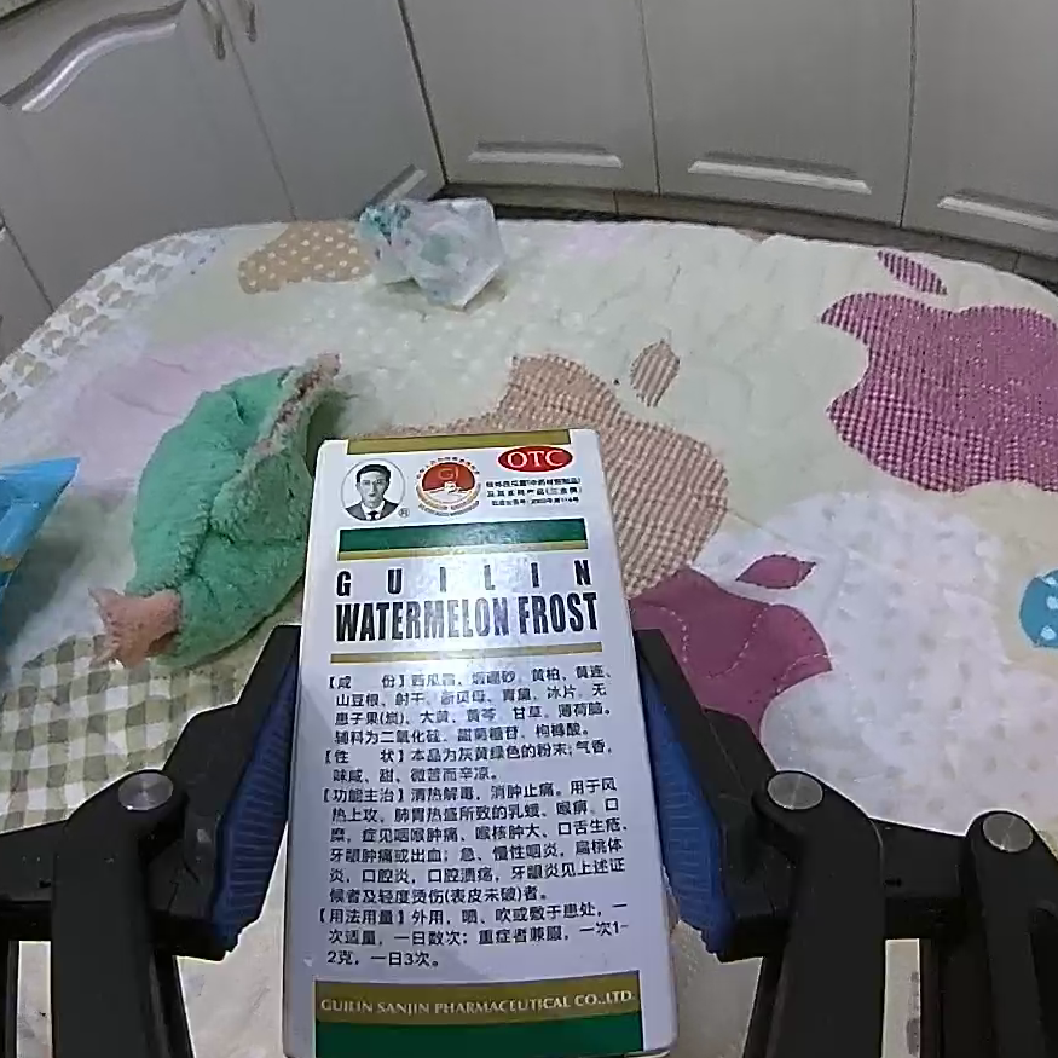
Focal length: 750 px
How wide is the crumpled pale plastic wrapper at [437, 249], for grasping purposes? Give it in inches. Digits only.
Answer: 1.8
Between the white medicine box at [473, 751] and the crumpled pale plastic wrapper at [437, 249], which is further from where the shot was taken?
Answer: crumpled pale plastic wrapper
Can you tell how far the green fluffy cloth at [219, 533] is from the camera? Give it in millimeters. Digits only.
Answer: 212
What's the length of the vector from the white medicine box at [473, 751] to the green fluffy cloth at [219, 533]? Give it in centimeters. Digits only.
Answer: 13.6
